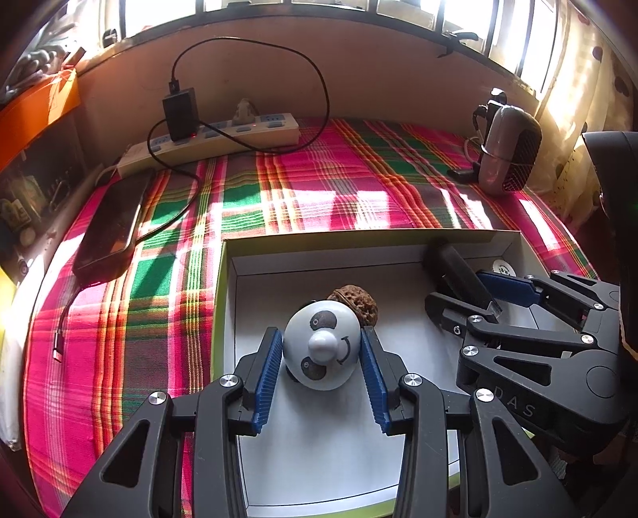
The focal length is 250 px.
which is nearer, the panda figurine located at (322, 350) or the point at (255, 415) the point at (255, 415)
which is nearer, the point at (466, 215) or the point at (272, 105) the point at (466, 215)
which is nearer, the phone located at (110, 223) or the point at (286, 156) the phone located at (110, 223)
